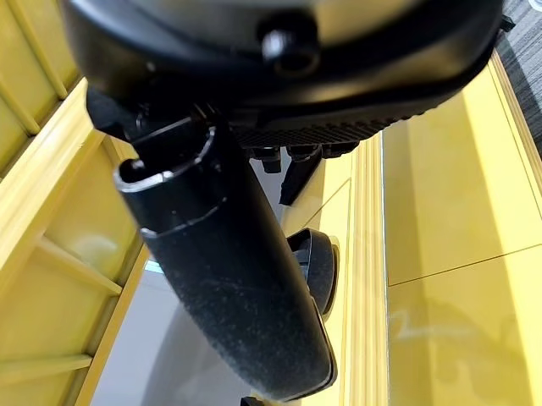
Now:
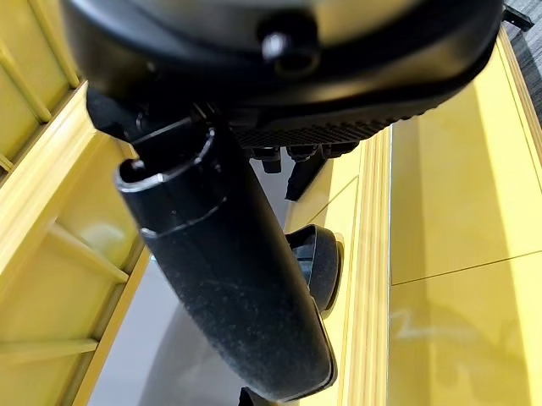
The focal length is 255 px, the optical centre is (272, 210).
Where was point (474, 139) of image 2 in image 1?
[463, 139]
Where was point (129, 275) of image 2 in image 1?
[122, 287]
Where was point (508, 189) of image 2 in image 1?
[498, 185]
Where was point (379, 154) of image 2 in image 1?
[371, 156]
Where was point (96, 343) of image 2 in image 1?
[91, 359]
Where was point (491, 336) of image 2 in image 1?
[490, 333]
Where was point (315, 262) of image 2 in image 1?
[311, 266]
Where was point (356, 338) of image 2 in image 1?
[356, 342]
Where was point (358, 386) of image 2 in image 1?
[359, 390]
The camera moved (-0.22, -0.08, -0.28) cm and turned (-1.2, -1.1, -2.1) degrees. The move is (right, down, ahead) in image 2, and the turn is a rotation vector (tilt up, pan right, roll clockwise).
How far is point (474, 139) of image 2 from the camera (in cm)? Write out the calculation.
Match in image 1: (463, 139)
Lens distortion: small
Corrected for the turn = (463, 139) rotated by (1.2, 1.1, 2.1) degrees = (475, 139)
Disparity in x = 475 - 474 = 1 px, too small to triangulate
Depth ≈ 67.8 cm
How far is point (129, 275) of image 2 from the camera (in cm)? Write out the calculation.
Match in image 1: (122, 287)
Lens distortion: small
Corrected for the turn = (122, 287) rotated by (1.2, 1.1, 2.1) degrees = (127, 275)
Disparity in x = 127 - 129 = -2 px, too small to triangulate
Depth ≈ 45.8 cm
